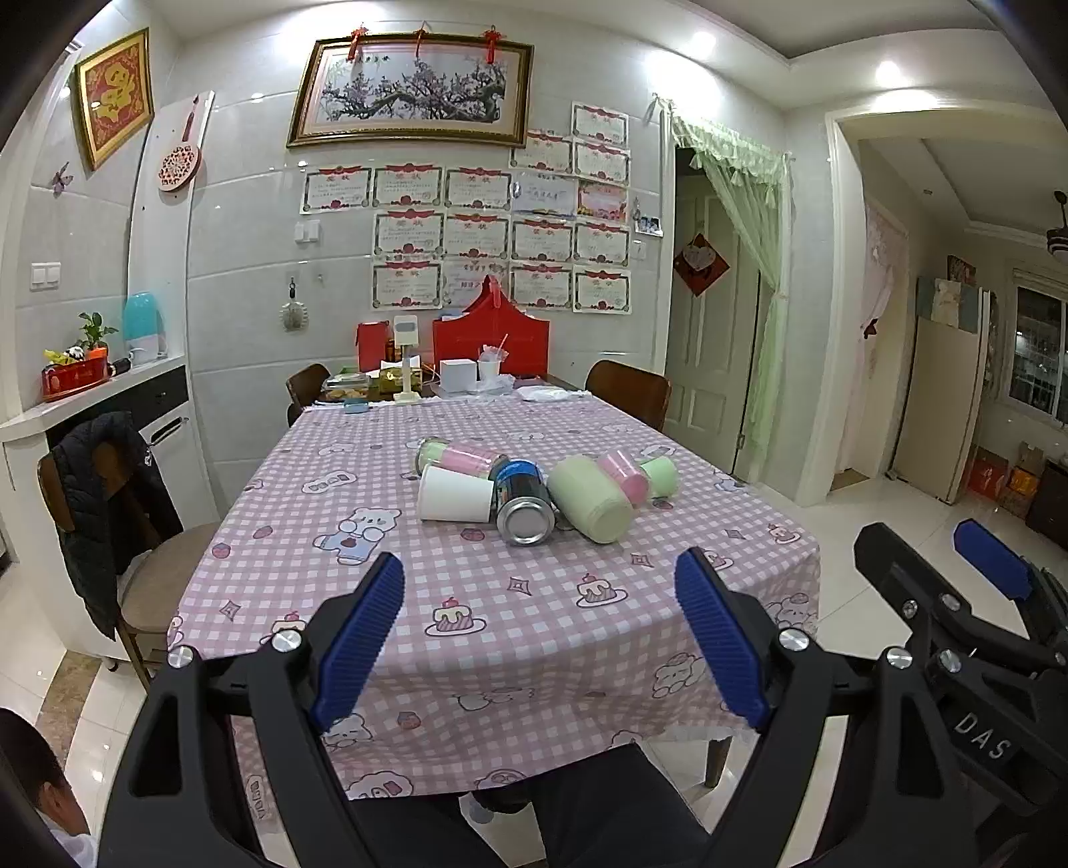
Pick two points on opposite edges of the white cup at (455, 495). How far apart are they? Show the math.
Actual size ≈ 5.9 cm
Edges: (452, 521), (459, 472)
Size in the image = √((459 - 452)² + (521 - 472)²) = 49 px
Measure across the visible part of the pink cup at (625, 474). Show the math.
Actual size ≈ 8.7 cm
Edges: (607, 453), (646, 498)
Size in the image = √((646 - 607)² + (498 - 453)²) = 60 px
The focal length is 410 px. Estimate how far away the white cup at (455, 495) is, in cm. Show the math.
Depth = focal length × actual size / size in the image = 410 × 5.9 / 49 = 49.4 cm
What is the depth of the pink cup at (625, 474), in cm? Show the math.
Depth = focal length × actual size / size in the image = 410 × 8.7 / 60 = 59.4 cm
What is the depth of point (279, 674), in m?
0.061
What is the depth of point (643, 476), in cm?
55.9
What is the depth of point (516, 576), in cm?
41.3
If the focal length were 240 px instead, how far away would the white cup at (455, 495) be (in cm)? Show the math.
Depth = focal length × actual size / size in the image = 240 × 5.9 / 49 = 28.9 cm
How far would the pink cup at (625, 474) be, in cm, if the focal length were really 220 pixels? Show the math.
Depth = focal length × actual size / size in the image = 220 × 8.7 / 60 = 31.9 cm
